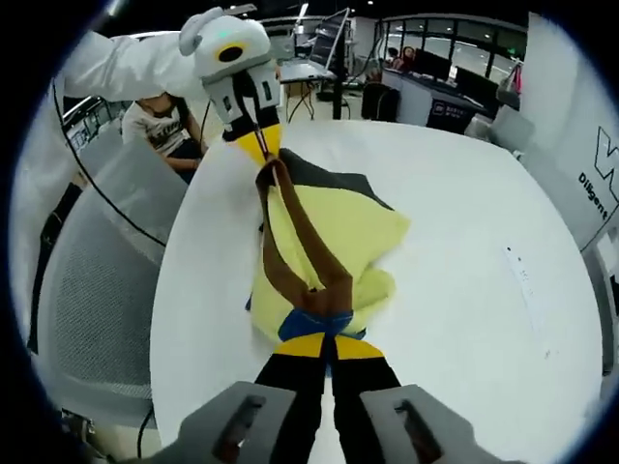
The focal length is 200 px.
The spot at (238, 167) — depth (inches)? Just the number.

16.1

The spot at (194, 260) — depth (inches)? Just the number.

10.4

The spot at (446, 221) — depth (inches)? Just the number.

8.4

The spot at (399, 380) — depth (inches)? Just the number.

5.4

